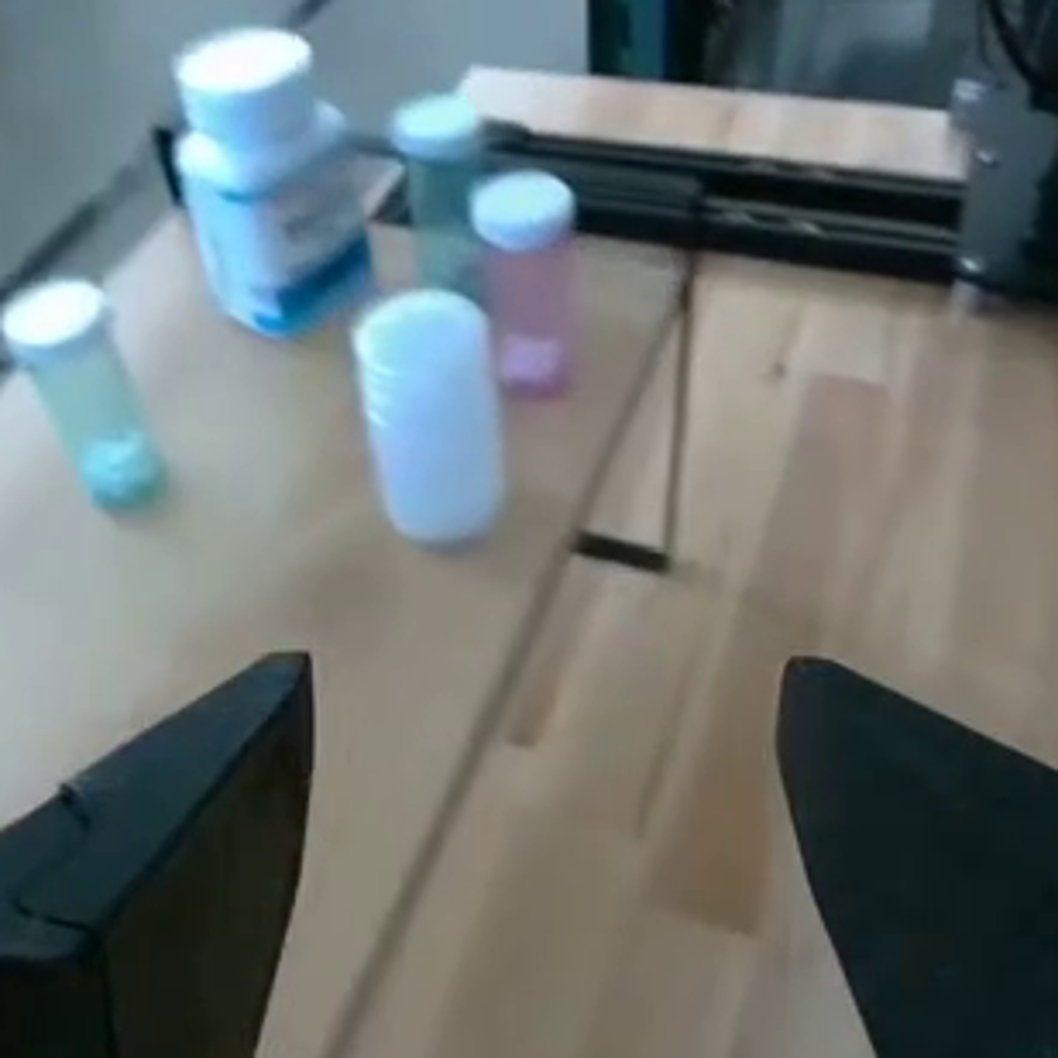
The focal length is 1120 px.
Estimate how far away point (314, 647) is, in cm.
27.5
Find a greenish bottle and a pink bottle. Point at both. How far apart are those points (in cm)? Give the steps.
Greenish bottle: pixel (77, 389), depth ≈ 29.0 cm
Pink bottle: pixel (530, 279), depth ≈ 30.5 cm
Difference in the image plane ≈ 12.3 cm
Depth difference = 30.5 − 29.0 = 1.5 cm
Straight-line distance = √(difference in the image plane² + depth difference²) = √(12.3² + 1.5²) = 12.4 cm
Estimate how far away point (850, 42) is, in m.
2.290
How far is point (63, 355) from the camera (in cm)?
28.1
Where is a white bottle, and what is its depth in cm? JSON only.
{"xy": [431, 410], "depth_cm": 26.8}
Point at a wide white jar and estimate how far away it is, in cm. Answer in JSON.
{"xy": [262, 128], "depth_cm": 32.2}
